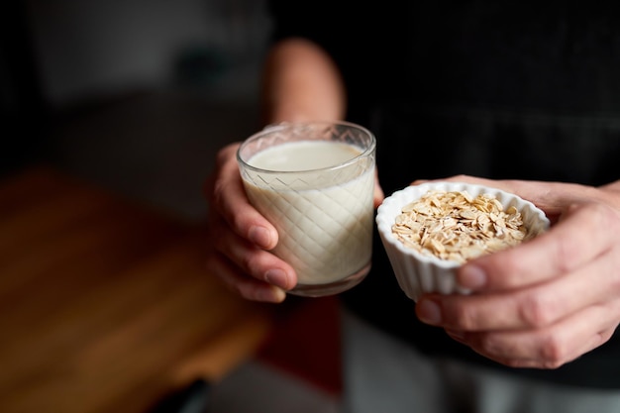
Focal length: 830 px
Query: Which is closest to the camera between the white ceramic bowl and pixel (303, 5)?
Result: white ceramic bowl
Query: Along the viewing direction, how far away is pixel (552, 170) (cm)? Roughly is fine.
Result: 56
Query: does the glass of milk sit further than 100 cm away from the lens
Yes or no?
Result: No.
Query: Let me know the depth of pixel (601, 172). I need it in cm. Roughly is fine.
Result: 55
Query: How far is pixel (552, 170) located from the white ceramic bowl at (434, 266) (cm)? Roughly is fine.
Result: 19
